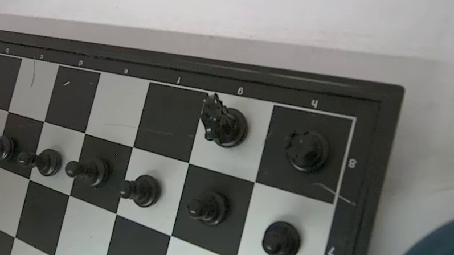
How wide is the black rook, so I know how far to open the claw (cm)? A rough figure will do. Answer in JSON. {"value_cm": 2}
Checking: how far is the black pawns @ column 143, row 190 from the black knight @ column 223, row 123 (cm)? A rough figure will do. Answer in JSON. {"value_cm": 5}
